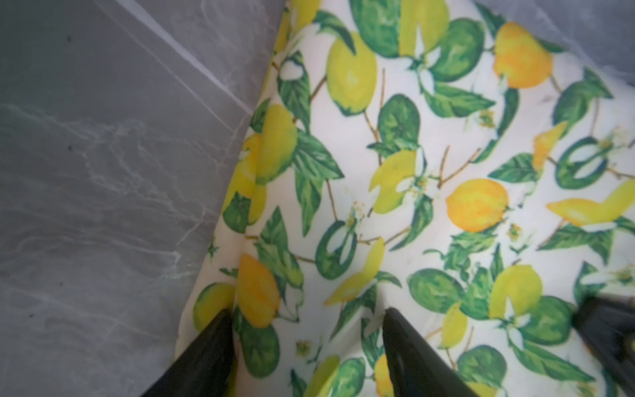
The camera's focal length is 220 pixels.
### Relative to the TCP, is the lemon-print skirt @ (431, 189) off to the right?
yes

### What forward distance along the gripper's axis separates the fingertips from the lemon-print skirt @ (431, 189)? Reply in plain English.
The lemon-print skirt @ (431, 189) lies ahead of the gripper tips, along the gripper axis, by 16 millimetres.

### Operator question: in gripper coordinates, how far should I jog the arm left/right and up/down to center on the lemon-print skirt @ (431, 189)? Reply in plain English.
In the gripper's own frame, pointing the fingers straight at the lemon-print skirt @ (431, 189) calls for a shift of 47 millimetres to the right and 51 millimetres up.

